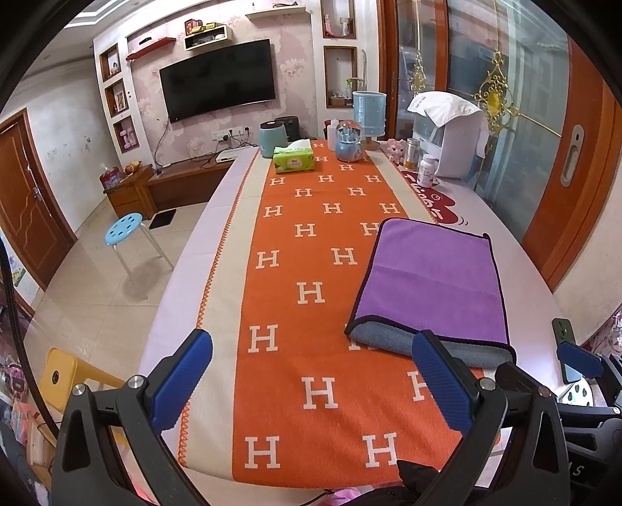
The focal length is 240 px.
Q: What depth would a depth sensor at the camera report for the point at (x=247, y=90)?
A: 172 centimeters
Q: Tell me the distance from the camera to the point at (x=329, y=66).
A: 161 centimeters
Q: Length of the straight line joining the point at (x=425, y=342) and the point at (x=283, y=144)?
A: 92 centimeters
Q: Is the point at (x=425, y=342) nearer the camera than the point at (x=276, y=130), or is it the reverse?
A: the point at (x=425, y=342)
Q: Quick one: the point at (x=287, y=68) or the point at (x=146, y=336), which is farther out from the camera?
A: the point at (x=287, y=68)
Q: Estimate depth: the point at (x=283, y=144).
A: 85 centimeters
